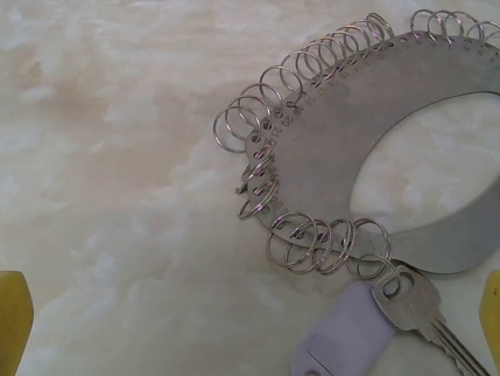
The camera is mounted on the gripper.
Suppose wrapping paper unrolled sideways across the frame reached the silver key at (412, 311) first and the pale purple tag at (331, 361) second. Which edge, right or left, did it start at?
right

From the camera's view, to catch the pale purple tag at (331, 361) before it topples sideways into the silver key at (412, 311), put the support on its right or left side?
right

